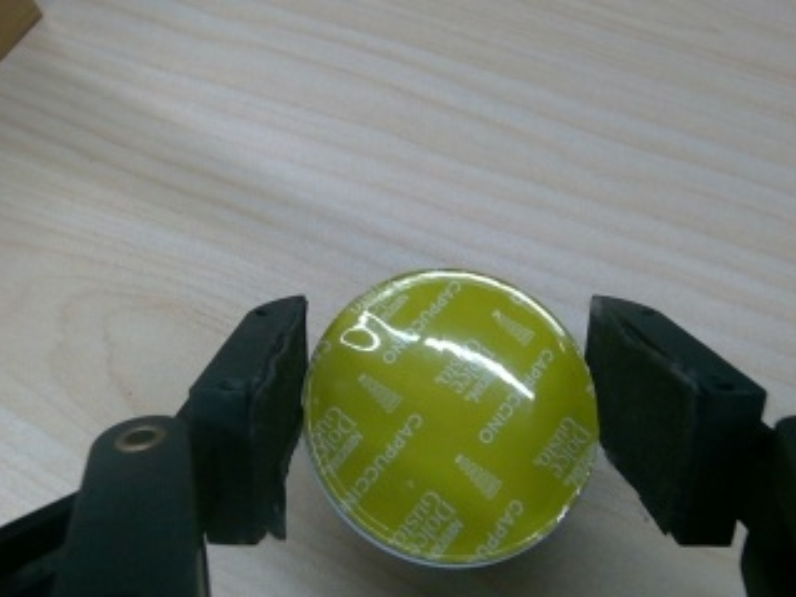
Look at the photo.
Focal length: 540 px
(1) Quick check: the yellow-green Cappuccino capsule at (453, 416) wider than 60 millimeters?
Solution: Nope
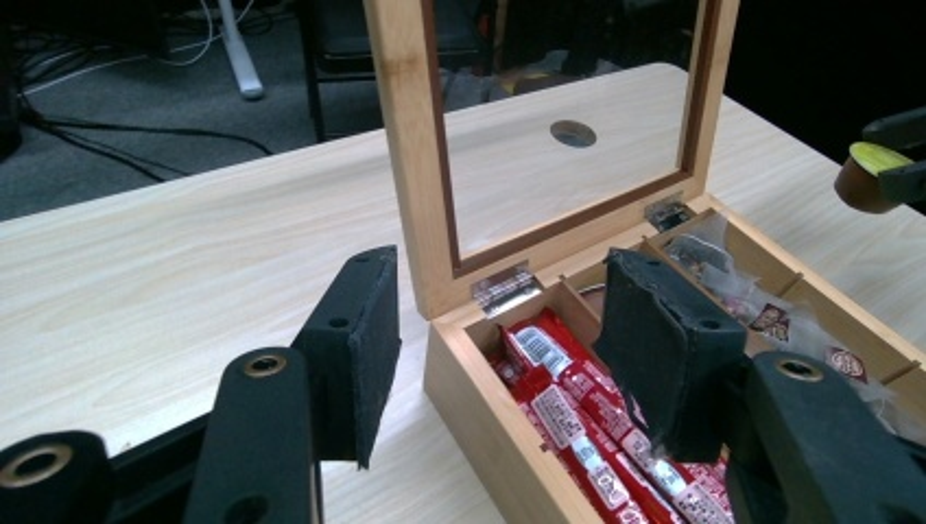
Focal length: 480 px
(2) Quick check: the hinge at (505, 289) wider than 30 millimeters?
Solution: Nope
